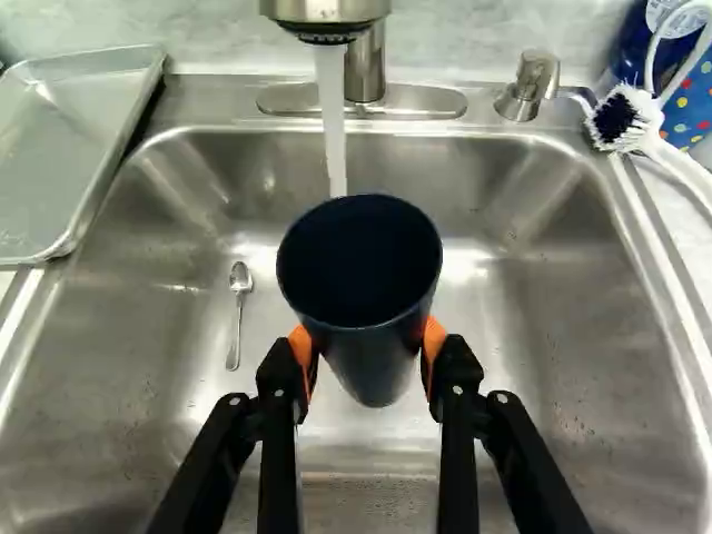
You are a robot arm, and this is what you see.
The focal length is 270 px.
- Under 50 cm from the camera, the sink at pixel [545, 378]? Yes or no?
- yes
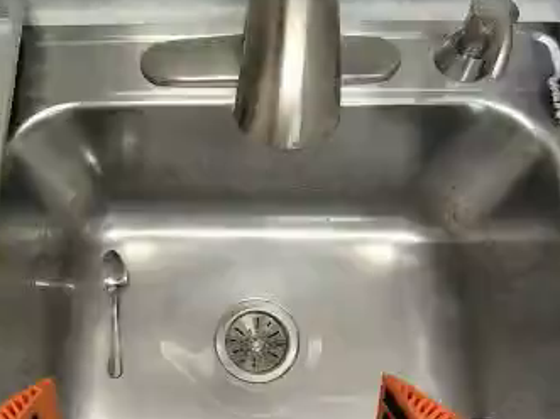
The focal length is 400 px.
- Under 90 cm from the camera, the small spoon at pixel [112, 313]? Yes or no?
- yes
